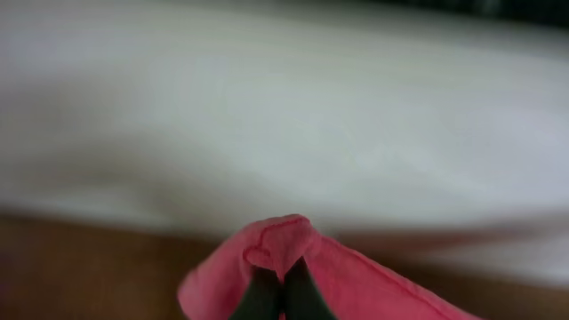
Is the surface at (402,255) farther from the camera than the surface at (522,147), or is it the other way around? surface at (402,255)
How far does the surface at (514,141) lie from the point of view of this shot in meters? 0.323
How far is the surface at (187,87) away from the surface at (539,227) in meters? 0.534
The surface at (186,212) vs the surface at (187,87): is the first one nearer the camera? No.
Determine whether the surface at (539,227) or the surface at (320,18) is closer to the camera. surface at (320,18)
